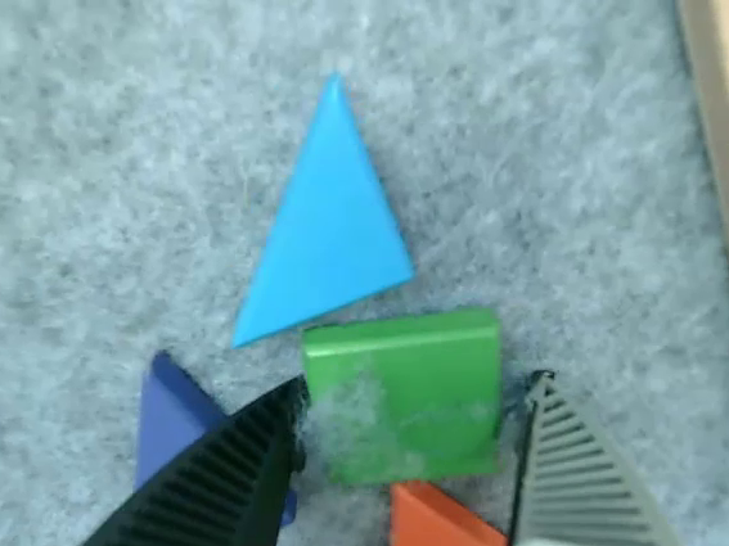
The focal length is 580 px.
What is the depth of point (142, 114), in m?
0.089
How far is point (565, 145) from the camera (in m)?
0.093
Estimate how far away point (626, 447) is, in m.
0.126
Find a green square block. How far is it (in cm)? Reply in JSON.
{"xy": [428, 424], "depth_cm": 10.3}
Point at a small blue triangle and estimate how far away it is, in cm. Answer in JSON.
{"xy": [336, 251], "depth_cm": 9.1}
